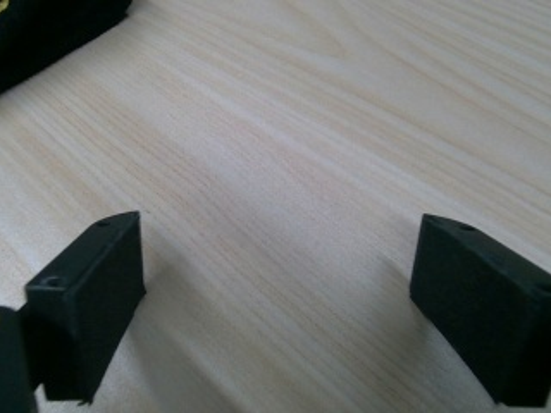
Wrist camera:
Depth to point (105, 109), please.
12.9 centimeters or so.
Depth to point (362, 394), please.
9.4 centimeters or so.
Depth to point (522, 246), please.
11.7 centimeters or so.
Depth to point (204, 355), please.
9.4 centimeters or so.
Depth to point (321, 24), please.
15.8 centimeters or so.
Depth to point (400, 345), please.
10.1 centimeters or so.
